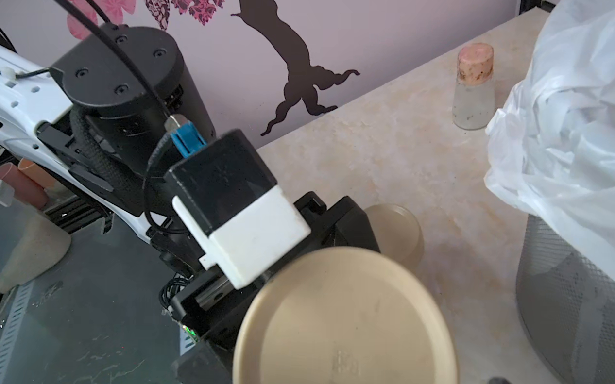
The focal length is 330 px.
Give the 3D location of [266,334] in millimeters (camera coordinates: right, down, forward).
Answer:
(-14, 48, 116)

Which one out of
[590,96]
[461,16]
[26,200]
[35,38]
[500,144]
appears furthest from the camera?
[26,200]

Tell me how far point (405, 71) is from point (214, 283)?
712 millimetres

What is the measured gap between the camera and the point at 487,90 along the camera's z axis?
49.7 cm

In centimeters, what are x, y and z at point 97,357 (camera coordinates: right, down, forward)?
(-33.3, 24.7, 52.5)

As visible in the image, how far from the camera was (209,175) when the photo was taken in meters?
0.11

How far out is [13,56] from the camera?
314mm

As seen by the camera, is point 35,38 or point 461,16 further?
point 461,16

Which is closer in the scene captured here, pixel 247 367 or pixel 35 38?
pixel 247 367

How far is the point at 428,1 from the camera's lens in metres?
0.68

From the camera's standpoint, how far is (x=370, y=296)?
0.12 meters

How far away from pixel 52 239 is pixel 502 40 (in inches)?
39.52

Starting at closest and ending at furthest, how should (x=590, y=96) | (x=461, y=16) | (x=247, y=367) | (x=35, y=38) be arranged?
(x=247, y=367)
(x=590, y=96)
(x=35, y=38)
(x=461, y=16)

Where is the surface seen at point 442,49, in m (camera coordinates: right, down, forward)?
(0.310, -0.301, 0.748)

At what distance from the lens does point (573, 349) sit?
259mm

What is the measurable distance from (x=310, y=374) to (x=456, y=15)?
79.2 cm

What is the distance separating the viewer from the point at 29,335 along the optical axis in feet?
1.99

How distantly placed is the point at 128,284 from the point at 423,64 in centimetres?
74.8

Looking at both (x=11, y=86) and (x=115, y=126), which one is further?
(x=11, y=86)

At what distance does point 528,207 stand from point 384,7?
1.879ft

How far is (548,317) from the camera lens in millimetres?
278

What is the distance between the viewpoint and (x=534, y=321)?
306 mm

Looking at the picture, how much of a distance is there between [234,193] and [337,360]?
0.216ft
